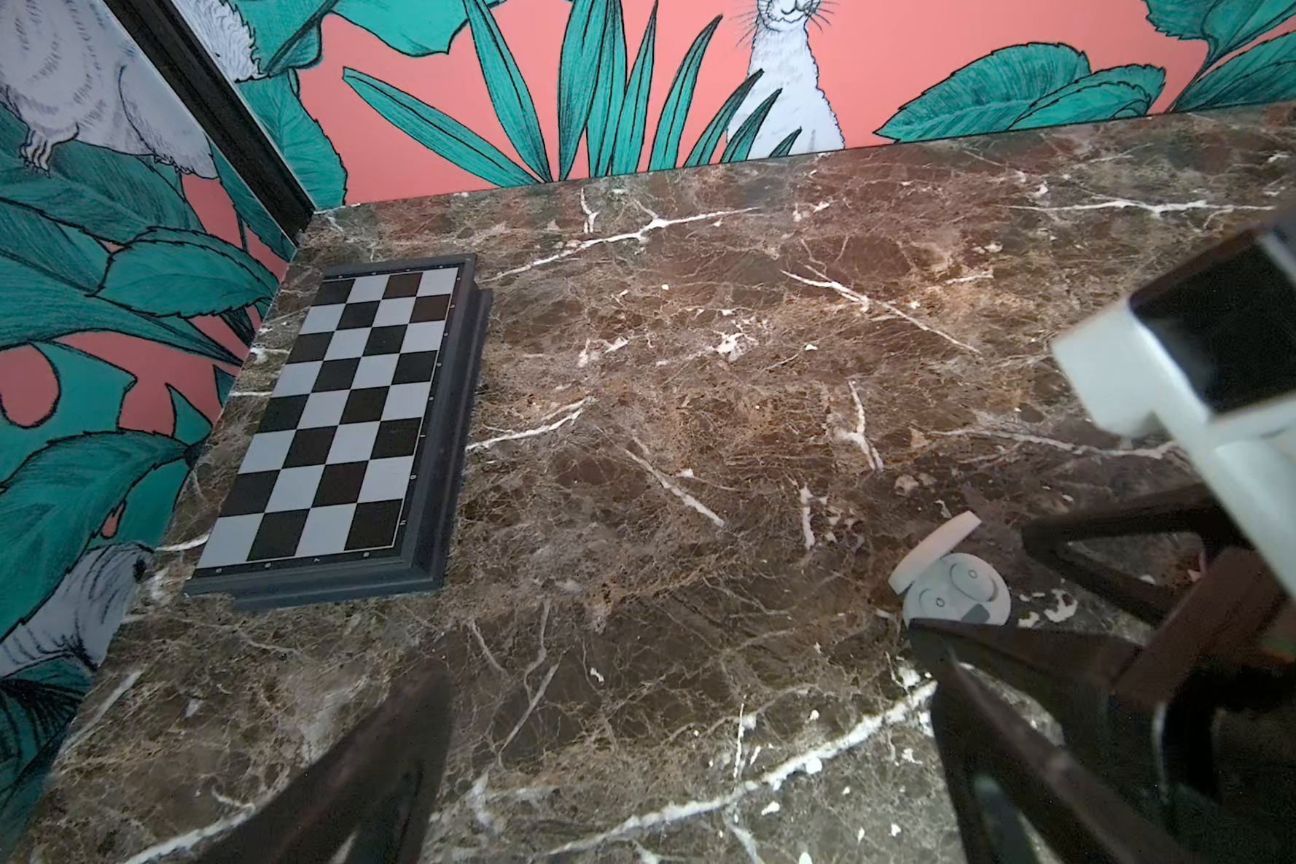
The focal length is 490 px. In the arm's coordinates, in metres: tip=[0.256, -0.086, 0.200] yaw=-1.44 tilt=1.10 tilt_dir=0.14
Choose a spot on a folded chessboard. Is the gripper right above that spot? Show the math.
Folded chessboard: at (333, 421)
Spot straight below the gripper: (690, 760)
Error right in the image ≈ -0.232 m
Error up in the image ≈ 0.176 m
Image right, in the arm's axes = (cos(yaw), sin(yaw)) = (cos(-1.44), sin(-1.44)) = (0.130, -0.991)
Image up, in the arm's axes = (-sin(yaw), cos(yaw)) = (0.991, 0.130)
Move = error right × image right + error up × image up = -0.232 × (0.130, -0.991) + 0.176 × (0.991, 0.130) = (0.144, 0.253) m
Goal = tip + move = (0.256, -0.086) + (0.144, 0.253) = (0.400, 0.167) m
Length of the move = √(0.144² + 0.253²) = 0.291 m
Lined up (within 0.02 m)? 0.291 ≥ 0.02, so no
